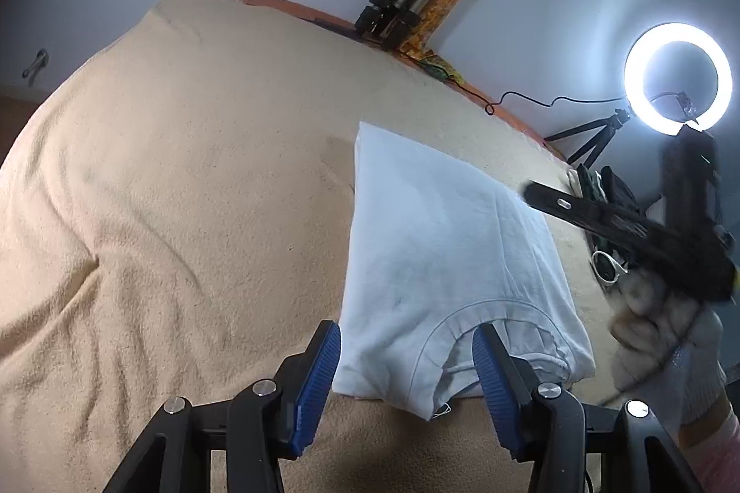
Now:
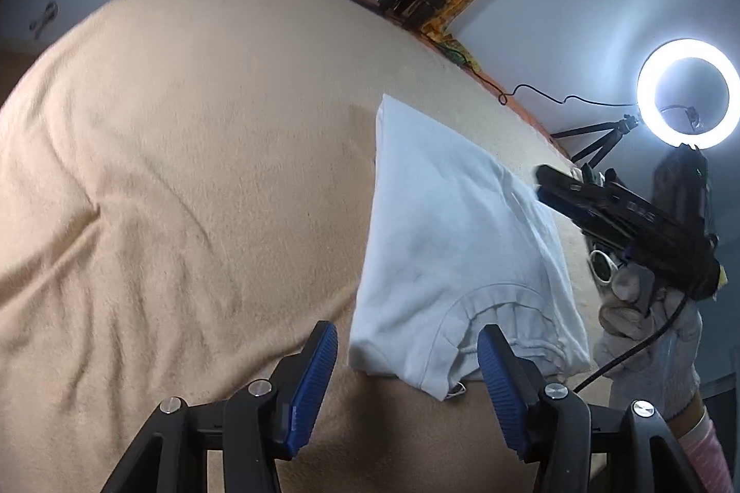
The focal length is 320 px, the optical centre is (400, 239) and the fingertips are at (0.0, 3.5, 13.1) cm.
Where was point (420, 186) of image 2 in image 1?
[399, 210]
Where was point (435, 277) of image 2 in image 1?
[417, 301]
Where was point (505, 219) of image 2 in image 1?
[492, 235]
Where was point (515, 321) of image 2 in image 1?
[507, 336]
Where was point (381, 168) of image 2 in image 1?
[359, 196]
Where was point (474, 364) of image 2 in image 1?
[464, 380]
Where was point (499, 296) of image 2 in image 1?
[487, 314]
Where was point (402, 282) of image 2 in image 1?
[381, 309]
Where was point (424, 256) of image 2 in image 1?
[405, 281]
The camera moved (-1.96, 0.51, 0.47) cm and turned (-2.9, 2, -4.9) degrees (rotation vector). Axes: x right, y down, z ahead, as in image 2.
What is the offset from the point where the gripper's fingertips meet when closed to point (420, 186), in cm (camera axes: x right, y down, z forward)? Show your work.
In image 1: (399, 210)
Lens distortion: small
Corrected for the turn = (399, 210) rotated by (2.9, -2, 4.9) degrees = (391, 193)
Disparity in x = 391 - 420 = -29 px
Pixels from centre = 391 - 400 = -9 px
Depth = (focal length * move right - pixels from centre * move ahead) / disparity = (320 * (-1.96) - (-9) * 0.47) / (-29) = (-627.2 - (-4.23)) / (-29) = -622.97 / (-29) = 21.5 cm
Right of the camera = (x - centre x) * depth / focal length = (420 - 400) * 21.5 / 320 = 1.3 cm
Down from the camera = (y - centre y) * depth / focal length = (186 - 239) * 21.5 / 320 = -3.6 cm
From the fingertips = (right, down, depth) - fingertips = (1.3, -3.6, 21.5) - (0.0, 3.5, 13.1) = (1.3, -7.1, 8.4) cm
Between the fingers? no
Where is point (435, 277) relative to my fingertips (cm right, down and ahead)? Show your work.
In image 1: (417, 301)
Lens distortion: small
Corrected for the turn = (417, 301) rotated by (2.9, -2, 4.9) degrees = (401, 285)
Disparity in x = 401 - 435 = -34 px
Pixels from centre = 401 - 400 = 1 px
Depth = (focal length * move right - pixels from centre * move ahead) / disparity = (320 * (-1.96) - 1 * 0.47) / (-34) = (-627.2 - 0.47) / (-34) = -627.67 / (-34) = 18.5 cm
Right of the camera = (x - centre x) * depth / focal length = (435 - 400) * 18.5 / 320 = 2.0 cm
Down from the camera = (y - centre y) * depth / focal length = (277 - 239) * 18.5 / 320 = 2.2 cm
From the fingertips = (right, down, depth) - fingertips = (2.0, 2.2, 18.5) - (0.0, 3.5, 13.1) = (2.0, -1.3, 5.4) cm
Between the fingers? no
